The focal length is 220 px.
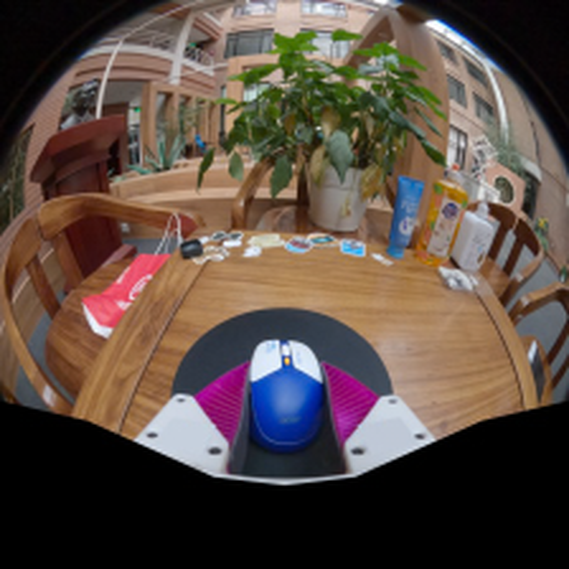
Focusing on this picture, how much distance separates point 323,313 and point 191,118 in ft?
21.41

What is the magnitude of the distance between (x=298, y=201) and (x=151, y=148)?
480.2cm

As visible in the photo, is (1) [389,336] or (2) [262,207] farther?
(2) [262,207]

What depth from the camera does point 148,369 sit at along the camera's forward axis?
191mm

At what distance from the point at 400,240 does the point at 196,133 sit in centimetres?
680.2

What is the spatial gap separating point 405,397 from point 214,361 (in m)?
0.20

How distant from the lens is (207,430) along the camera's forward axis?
74 millimetres

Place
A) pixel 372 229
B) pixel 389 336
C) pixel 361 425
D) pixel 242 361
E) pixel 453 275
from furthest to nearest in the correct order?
pixel 372 229
pixel 453 275
pixel 389 336
pixel 242 361
pixel 361 425

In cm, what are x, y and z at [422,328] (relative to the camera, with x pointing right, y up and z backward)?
(18.6, -6.1, -25.3)

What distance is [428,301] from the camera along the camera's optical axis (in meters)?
0.30

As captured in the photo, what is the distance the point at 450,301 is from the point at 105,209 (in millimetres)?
997

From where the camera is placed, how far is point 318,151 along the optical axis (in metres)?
0.62

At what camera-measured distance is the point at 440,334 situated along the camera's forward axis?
0.24 m

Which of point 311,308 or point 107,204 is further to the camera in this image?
point 107,204

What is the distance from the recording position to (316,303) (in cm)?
28.9

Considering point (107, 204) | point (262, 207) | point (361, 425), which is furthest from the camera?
point (262, 207)

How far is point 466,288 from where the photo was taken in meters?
0.32

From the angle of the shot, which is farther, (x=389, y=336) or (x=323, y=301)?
(x=323, y=301)

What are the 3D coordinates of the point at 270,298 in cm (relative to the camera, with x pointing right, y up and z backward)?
(-1.9, -1.9, -29.2)

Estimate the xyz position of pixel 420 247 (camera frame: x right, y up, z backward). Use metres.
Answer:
(0.278, 0.074, -0.390)

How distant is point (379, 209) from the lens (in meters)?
1.19

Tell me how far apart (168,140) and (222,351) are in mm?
6278

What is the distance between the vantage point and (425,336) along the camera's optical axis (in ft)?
0.80
